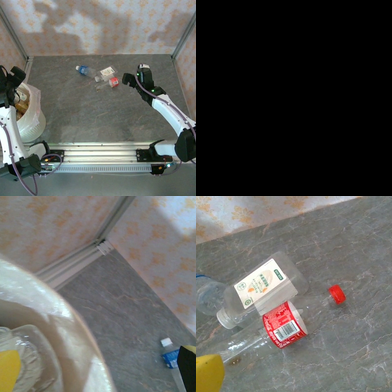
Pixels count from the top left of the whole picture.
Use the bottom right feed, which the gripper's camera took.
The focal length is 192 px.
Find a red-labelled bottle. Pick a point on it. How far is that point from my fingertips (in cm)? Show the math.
Where the fingertips would meet: pixel (318, 363), depth ≈ 9.3 cm
Red-labelled bottle: pixel (282, 324), depth ≈ 27.4 cm
Ahead = object depth − fingertip depth = 27.4 − 9.3 = 18.1 cm
Right of the fingertips ≈ -5.1 cm
Down from the fingertips ≈ 1.3 cm
Distance = √(ahead² + right² + down²) = √(18.1² + (-5.1)² + 1.3²) = 18.8 cm
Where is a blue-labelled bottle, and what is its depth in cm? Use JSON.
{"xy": [196, 290], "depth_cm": 34.0}
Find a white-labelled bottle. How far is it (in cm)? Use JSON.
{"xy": [262, 290], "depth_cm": 32.4}
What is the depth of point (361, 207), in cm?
42.9
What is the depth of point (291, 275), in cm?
32.1
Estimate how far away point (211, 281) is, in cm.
35.5
